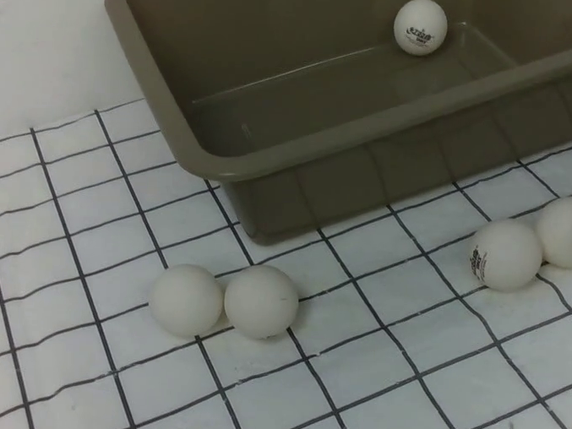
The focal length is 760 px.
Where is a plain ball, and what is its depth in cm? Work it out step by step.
Pixel: (260, 293)
Opposite edges: (228, 318), (294, 285)
Apparent size = √((294 − 228)² + (318 − 285)²) = 74 px
True size ≈ 4.0 cm
Depth = focal length × true size / apparent size = 760 × 4.0 / 74 = 41.1 cm
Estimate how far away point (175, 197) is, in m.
0.513
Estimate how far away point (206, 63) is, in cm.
55.2
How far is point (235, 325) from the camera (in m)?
0.421
